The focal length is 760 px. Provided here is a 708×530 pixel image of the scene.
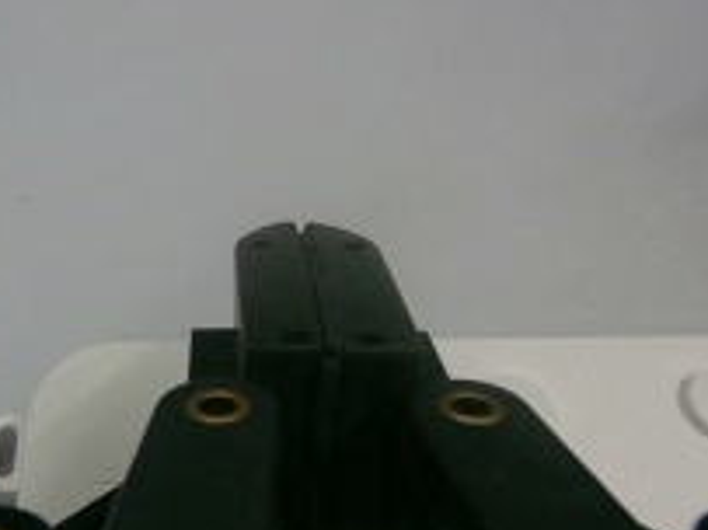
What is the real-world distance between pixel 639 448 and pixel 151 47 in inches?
7.01

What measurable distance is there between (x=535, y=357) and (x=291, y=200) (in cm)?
8.4

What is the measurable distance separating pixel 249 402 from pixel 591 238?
0.544 feet

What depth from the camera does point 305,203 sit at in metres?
0.21

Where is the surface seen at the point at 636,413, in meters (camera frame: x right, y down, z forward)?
(0.052, 0.028, 0.149)

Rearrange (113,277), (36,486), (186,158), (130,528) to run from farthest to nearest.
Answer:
(186,158), (113,277), (36,486), (130,528)

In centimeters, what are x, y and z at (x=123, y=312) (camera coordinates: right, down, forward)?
(-5.5, 1.1, 17.4)

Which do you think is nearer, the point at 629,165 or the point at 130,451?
the point at 130,451

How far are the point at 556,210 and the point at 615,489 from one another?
0.343ft

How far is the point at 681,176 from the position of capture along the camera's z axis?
0.25 m

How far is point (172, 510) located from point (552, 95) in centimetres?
22.6

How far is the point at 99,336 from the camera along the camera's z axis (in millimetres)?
168

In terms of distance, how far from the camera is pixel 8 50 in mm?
221

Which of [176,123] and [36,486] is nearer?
[36,486]

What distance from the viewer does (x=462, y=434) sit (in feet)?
0.24

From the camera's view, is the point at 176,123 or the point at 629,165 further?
the point at 629,165

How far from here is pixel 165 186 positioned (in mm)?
201

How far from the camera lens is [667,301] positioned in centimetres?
21.3

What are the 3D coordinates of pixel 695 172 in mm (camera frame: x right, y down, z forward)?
(102, -27, 249)

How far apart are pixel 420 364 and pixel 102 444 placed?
0.06m

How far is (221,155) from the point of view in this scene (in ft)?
0.70

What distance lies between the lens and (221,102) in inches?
8.88

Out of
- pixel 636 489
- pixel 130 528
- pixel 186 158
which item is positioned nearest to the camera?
pixel 130 528
